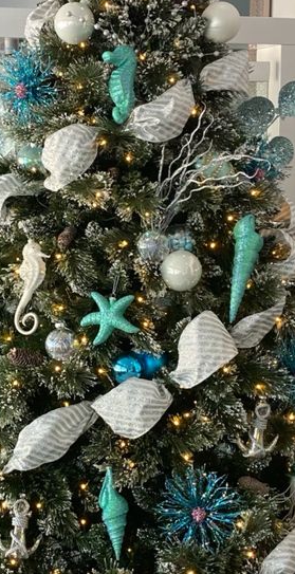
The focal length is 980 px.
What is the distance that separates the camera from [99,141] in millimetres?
1531

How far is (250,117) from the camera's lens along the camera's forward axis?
1.65m

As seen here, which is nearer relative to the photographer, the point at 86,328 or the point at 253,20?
the point at 86,328

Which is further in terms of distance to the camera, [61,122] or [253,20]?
[253,20]

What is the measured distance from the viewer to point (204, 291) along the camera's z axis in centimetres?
154

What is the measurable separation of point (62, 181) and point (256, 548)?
2.14 ft

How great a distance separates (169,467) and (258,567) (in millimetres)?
207

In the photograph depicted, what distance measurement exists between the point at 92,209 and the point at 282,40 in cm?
106

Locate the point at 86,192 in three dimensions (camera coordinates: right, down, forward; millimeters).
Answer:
(-94, -145, 1502)

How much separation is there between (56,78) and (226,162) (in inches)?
12.2

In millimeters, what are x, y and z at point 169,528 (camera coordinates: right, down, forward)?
(35, 376, 1531)

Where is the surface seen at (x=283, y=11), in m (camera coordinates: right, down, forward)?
(0.36, -0.74, 2.61)

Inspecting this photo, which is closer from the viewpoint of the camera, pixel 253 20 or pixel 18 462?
pixel 18 462

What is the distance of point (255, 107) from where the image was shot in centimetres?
166

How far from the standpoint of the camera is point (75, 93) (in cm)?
153

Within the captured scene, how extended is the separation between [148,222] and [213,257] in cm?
15

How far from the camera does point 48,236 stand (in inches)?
61.6

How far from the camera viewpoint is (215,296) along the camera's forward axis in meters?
1.55

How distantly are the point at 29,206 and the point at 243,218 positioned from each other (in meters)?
0.36

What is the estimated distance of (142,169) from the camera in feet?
5.18

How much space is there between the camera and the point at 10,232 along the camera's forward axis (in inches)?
63.4
